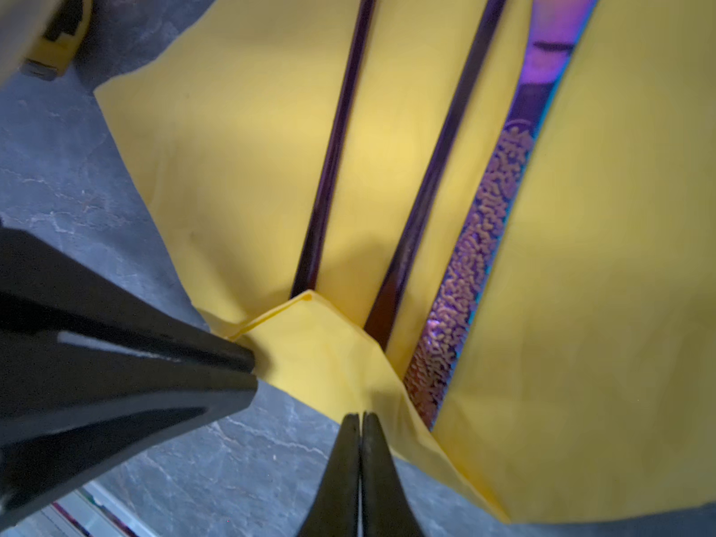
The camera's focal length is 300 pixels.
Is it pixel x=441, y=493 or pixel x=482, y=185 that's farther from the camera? I think pixel x=441, y=493.
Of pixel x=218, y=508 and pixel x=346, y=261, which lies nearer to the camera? Pixel x=346, y=261 is closer to the camera.
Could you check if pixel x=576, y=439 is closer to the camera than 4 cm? No.
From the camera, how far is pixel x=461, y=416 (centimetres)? It's about 9.9 cm away.
